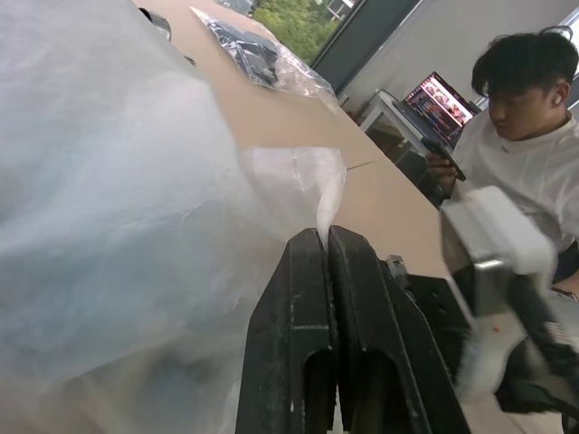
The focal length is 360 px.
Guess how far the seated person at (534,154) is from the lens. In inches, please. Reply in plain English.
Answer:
The seated person at (534,154) lies at roughly 34.6 in from the camera.
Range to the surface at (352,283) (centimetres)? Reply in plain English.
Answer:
The z-distance from the camera to the surface at (352,283) is 6.9 cm.
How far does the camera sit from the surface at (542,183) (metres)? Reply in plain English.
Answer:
The distance between the lens and the surface at (542,183) is 0.868 m.
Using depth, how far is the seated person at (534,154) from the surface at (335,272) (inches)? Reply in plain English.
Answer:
The surface at (335,272) lies at a distance from the seated person at (534,154) of about 40.0 in.
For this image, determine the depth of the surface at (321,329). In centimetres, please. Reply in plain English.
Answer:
The surface at (321,329) is at a depth of 6.1 cm.
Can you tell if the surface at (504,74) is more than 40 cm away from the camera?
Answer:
Yep.
